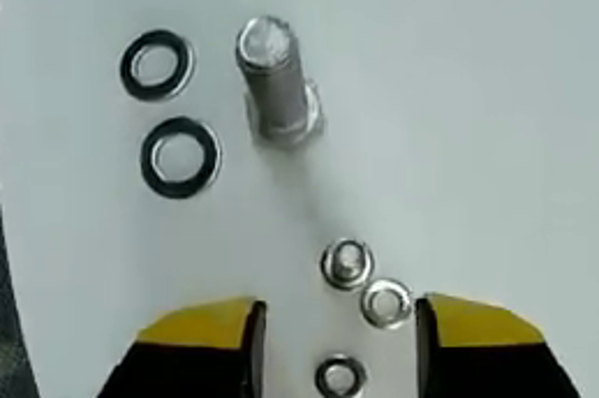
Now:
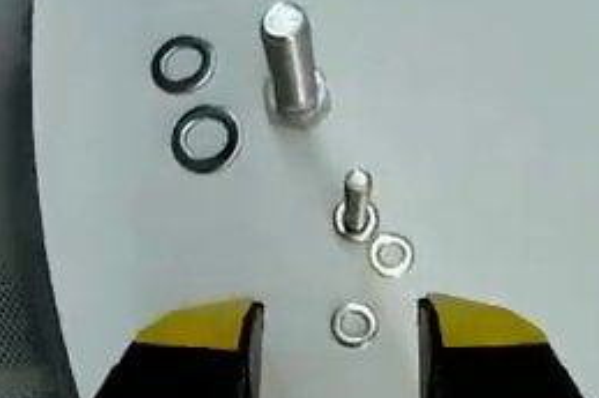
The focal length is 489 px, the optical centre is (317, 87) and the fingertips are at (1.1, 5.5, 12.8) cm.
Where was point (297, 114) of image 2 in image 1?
[284, 136]
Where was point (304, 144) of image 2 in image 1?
[292, 168]
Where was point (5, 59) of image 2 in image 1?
out of view
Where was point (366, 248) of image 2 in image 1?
[358, 297]
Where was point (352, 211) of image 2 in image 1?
[343, 262]
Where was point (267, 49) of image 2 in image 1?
[245, 74]
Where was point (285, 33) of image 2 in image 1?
[266, 61]
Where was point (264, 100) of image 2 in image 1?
[247, 117]
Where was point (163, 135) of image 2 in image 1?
[131, 150]
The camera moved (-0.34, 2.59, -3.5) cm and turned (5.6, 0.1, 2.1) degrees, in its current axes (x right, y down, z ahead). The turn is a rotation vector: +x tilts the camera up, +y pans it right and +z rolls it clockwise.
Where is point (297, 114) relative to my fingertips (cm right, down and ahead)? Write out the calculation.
In image 1: (284, 136)
Lens distortion: small
Corrected for the turn = (284, 136) rotated by (-5.6, -0.1, -2.1) degrees = (285, 186)
Disparity in y = 186 − 114 = 72 px
Pixels from centre = 186 − 87 = 99 px
Depth = (focal length × move down − pixels from centre × move ahead) ÷ disparity = (489 × 2.59 − 99 × (-3.5)) ÷ 72 = (1266.51 − (-346.5)) ÷ 72 = 1613.01 ÷ 72 = 22.4 cm
Right of the camera = (x − centre x) × depth ÷ focal length = (297 − 317) × 22.4 ÷ 489 = -0.9 cm
Down from the camera = (y − centre y) × depth ÷ focal length = (114 − 87) × 22.4 ÷ 489 = 1.2 cm
Offset = (right, down, depth) − fingertips = (-0.9, 1.2, 22.4) − (1.1, 5.5, 12.8) = (-2.0, -4.3, 9.6) cm
Between the fingers? no
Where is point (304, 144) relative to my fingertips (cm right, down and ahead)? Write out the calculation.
In image 1: (292, 168)
Lens distortion: small
Corrected for the turn = (292, 168) rotated by (-5.6, -0.1, -2.1) degrees = (295, 219)
Disparity in y = 219 − 144 = 75 px
Pixels from centre = 219 − 87 = 132 px
Depth = (focal length × move down − pixels from centre × move ahead) ÷ disparity = (489 × 2.59 − 132 × (-3.5)) ÷ 75 = (1266.51 − (-462)) ÷ 75 = 1728.51 ÷ 75 = 23.0 cm
Right of the camera = (x − centre x) × depth ÷ focal length = (304 − 317) × 23.0 ÷ 489 = -0.6 cm
Down from the camera = (y − centre y) × depth ÷ focal length = (144 − 87) × 23.0 ÷ 489 = 2.7 cm
Offset = (right, down, depth) − fingertips = (-0.6, 2.7, 23.0) − (1.1, 5.5, 12.8) = (-1.7, -2.8, 10.2) cm
Between the fingers? no
